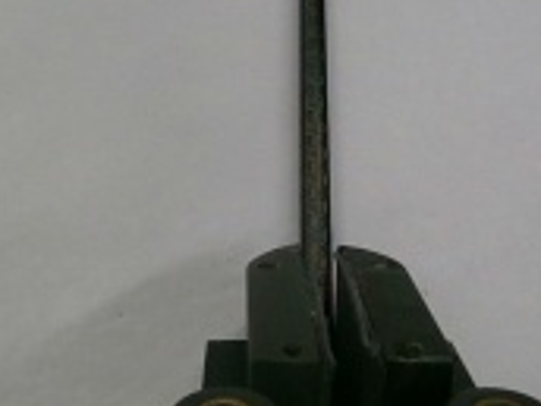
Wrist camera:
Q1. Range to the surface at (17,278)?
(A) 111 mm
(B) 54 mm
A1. (A) 111 mm

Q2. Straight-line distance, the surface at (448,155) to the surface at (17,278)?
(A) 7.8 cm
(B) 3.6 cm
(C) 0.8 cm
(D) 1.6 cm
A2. (A) 7.8 cm

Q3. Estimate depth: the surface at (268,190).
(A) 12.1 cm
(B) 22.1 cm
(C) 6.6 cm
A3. (A) 12.1 cm

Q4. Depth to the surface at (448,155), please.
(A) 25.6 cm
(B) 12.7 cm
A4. (B) 12.7 cm

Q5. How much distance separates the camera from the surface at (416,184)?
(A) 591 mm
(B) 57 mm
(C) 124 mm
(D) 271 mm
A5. (C) 124 mm

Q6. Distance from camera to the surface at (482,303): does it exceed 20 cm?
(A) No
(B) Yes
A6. (A) No

